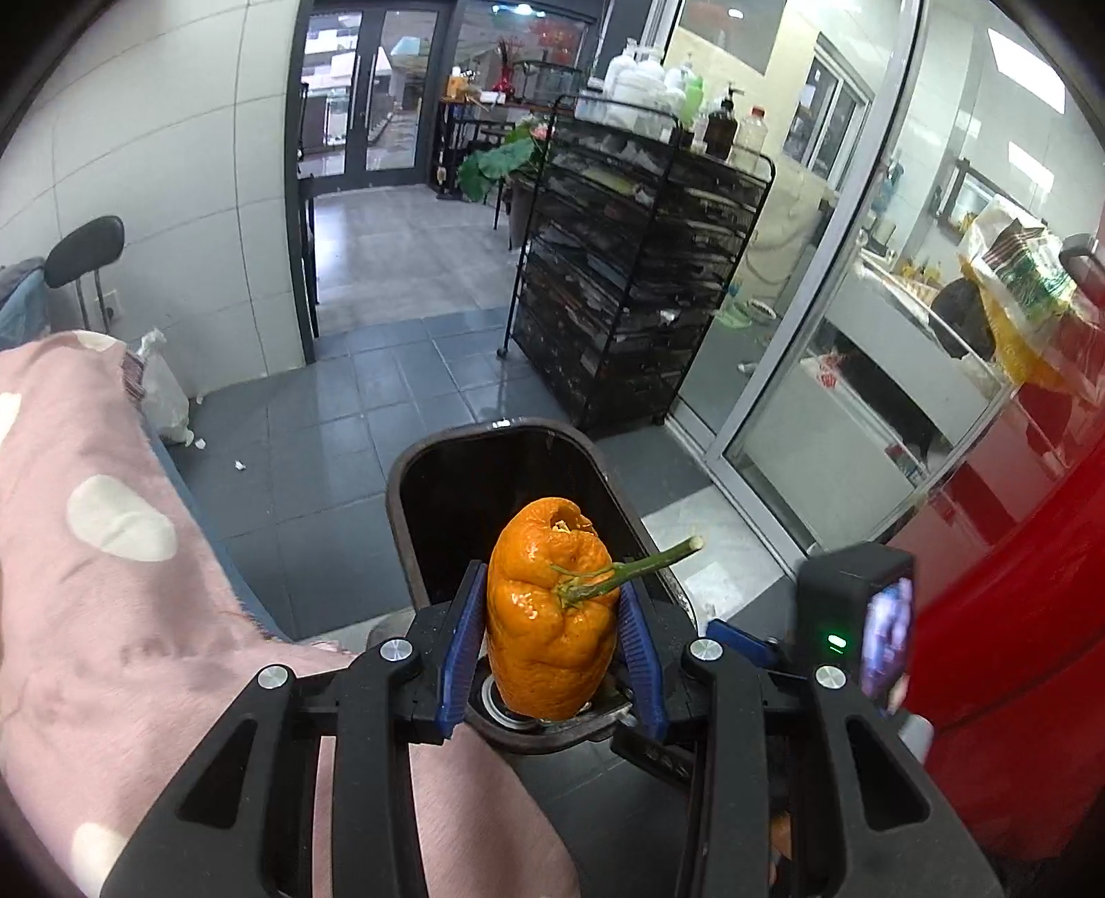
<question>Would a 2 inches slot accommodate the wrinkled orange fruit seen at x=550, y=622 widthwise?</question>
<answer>Yes</answer>
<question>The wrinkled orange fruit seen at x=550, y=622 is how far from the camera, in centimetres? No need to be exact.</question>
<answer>10 centimetres</answer>
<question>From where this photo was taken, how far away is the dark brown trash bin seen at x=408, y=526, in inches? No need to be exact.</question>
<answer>13 inches</answer>
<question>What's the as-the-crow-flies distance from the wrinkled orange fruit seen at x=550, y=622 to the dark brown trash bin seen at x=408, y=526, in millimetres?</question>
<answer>268 millimetres</answer>
